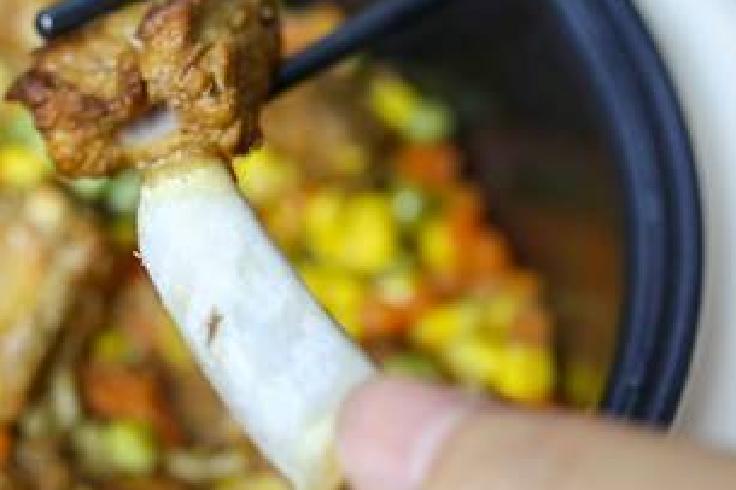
Q: Can you estimate how long the piece of meat at <160, 76> is (cm)?
A: ~3.6 cm
Q: Give me the range from the camera to the piece of meat at <160, 76>. Answer in cm.
A: ~33.7 cm
